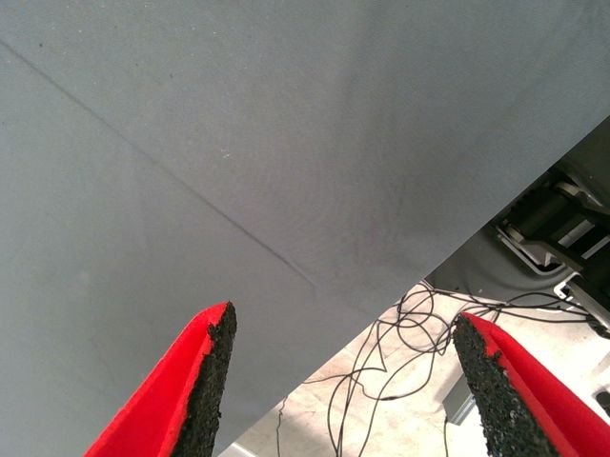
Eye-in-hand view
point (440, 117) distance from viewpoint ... 0.260 m.
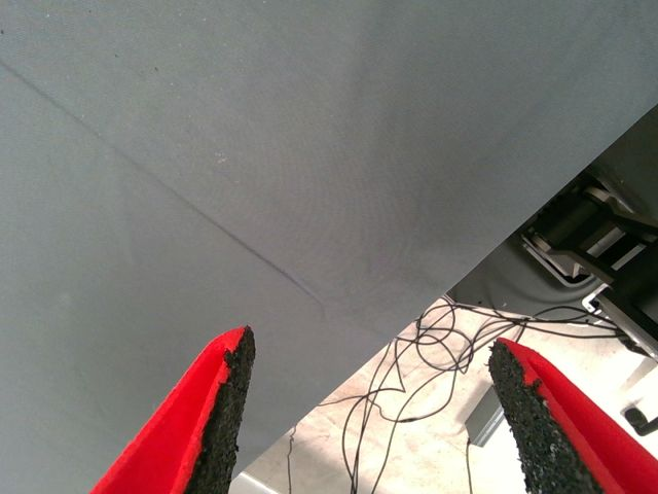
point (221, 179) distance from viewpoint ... 0.272 m.
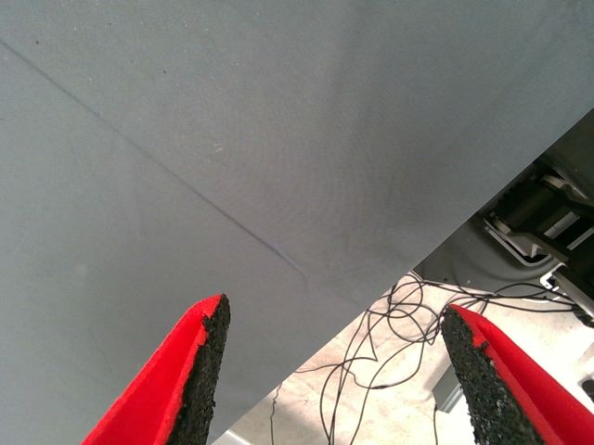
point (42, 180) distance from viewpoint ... 0.295 m.
